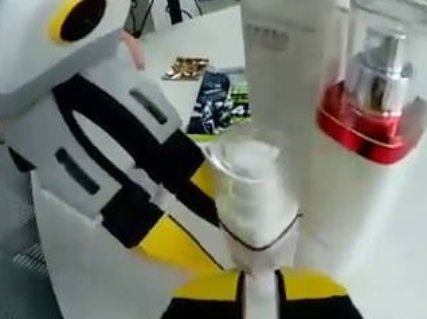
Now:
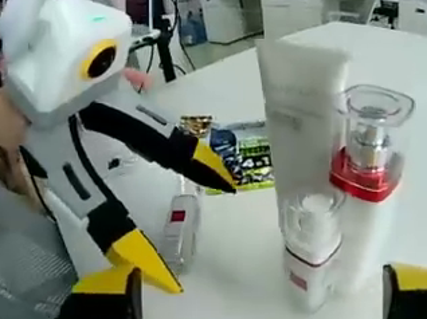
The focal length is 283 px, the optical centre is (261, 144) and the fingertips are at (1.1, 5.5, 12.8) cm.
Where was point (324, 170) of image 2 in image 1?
[311, 108]
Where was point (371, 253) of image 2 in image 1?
[369, 236]
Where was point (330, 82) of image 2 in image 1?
out of view
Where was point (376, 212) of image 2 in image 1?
[383, 177]
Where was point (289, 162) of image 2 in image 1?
[265, 95]
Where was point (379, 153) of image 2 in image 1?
[396, 86]
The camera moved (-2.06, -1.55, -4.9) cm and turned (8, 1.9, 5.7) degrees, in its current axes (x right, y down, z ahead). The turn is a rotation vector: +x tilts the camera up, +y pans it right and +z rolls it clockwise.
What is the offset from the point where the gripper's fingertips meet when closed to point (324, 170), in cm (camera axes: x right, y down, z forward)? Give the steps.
In image 1: (311, 108)
Lens distortion: small
Without the rotation = (311, 108) rotated by (-8, -1.9, -5.7) degrees = (299, 143)
Disparity in y = 143 - 170 = -27 px
Pixels from centre = 143 - 144 = -1 px
Depth = (focal length * move down - pixels from centre * move ahead) / disparity = (283 * (-1.55) - (-1) * (-4.9)) / (-27) = (-438.65 - 4.9) / (-27) = -443.55 / (-27) = 16.4 cm
Right of the camera = (x - centre x) * depth / focal length = (324 - 261) * 16.4 / 283 = 3.7 cm
Down from the camera = (y - centre y) * depth / focal length = (170 - 144) * 16.4 / 283 = 1.5 cm
From the fingertips = (right, down, depth) - fingertips = (3.7, 1.5, 16.4) - (1.1, 5.5, 12.8) = (2.6, -4.0, 3.6) cm
Between the fingers? no
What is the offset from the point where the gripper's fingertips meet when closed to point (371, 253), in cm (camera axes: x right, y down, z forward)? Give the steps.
In image 1: (369, 236)
Lens distortion: too large to triangulate
Estimated depth ≈ 17.2 cm
Right of the camera ≈ 7.4 cm
Down from the camera ≈ 7.4 cm
From the fingertips = (right, down, depth) - fingertips = (7.4, 7.4, 17.2) - (1.1, 5.5, 12.8) = (6.3, 1.9, 4.4) cm
Between the fingers? no
